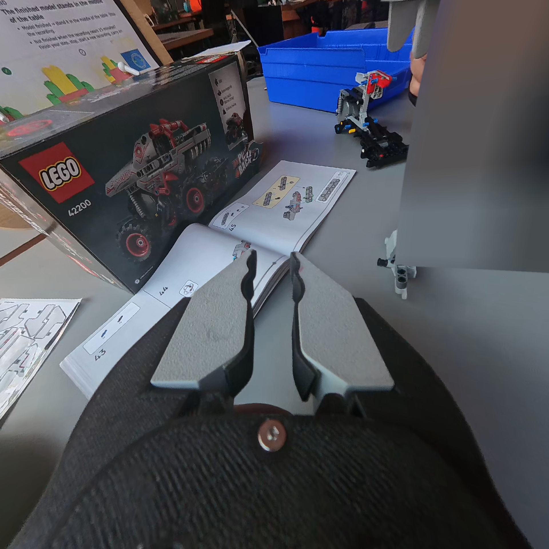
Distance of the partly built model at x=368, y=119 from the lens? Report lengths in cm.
36.3 centimeters
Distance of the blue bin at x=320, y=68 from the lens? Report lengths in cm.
44.9 centimeters
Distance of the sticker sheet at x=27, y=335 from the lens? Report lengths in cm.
22.5 centimeters
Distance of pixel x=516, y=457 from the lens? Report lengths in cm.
13.2 centimeters
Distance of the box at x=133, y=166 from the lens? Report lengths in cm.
19.9 centimeters
